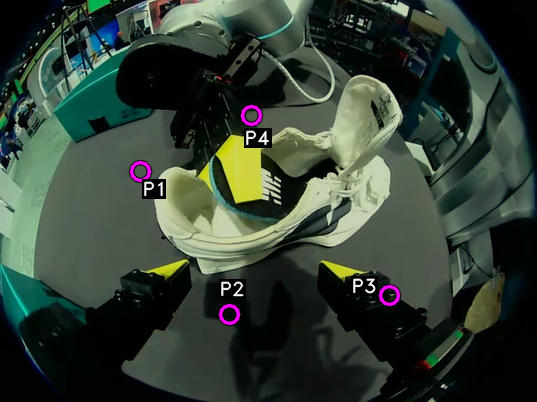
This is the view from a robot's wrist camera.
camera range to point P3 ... 57 mm
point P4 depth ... 308 mm
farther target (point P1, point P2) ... point P1
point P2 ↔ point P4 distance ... 320 mm
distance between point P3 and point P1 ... 330 mm
